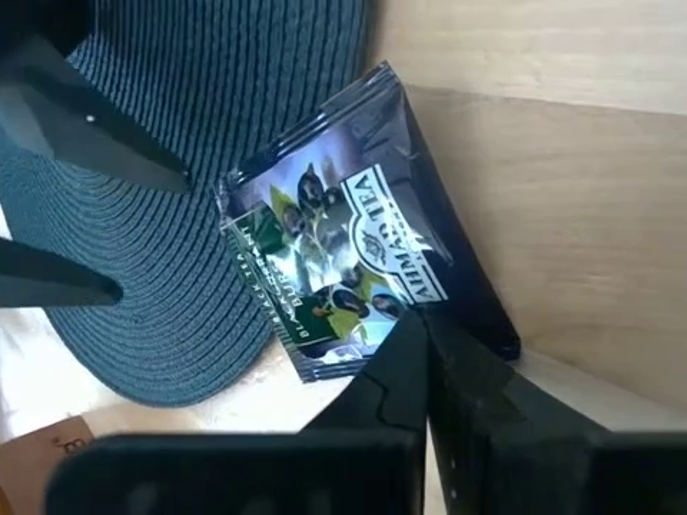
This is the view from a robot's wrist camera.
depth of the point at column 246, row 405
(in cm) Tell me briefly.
The camera is 16.2 cm from the point at column 246, row 405.
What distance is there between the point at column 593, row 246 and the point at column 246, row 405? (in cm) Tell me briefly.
I'd say 12.4 cm.
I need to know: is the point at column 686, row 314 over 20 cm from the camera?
no
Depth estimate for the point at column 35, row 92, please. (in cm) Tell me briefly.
I'd estimate 13.4 cm.
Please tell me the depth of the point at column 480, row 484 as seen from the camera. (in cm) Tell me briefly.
That's 6.4 cm.
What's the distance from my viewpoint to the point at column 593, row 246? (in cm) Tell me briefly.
Roughly 8.2 cm.
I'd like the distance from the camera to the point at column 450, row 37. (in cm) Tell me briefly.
Approximately 9.4 cm.
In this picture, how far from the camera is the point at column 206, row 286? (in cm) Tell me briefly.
That's 16.4 cm.
